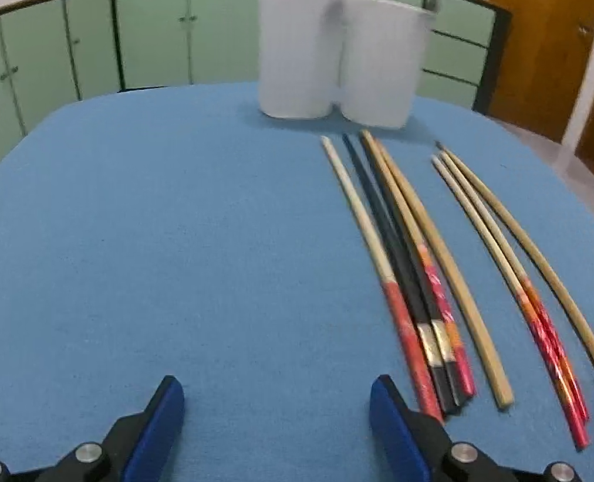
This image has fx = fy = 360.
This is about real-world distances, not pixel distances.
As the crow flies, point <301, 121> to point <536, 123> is 2711 millimetres.
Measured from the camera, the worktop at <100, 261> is 168 millimetres away.
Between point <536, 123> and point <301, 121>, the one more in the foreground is point <301, 121>.
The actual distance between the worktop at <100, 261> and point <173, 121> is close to 187 millimetres.
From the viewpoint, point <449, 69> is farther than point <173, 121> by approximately 1323 millimetres.
